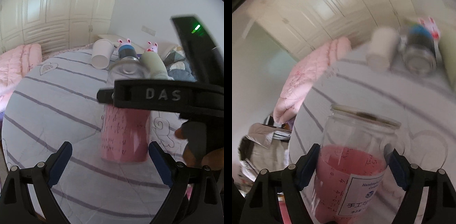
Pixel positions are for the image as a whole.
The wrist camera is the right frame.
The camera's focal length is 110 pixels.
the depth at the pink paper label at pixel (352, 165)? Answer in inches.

2.7 inches.

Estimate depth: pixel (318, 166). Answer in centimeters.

8.3 centimeters.

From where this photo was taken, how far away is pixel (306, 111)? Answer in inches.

11.2 inches.

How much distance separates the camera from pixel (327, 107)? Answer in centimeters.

23.5 centimeters.

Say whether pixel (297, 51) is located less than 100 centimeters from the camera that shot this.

No.

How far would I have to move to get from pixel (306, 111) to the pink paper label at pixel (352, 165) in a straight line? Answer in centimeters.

24.7 centimeters.

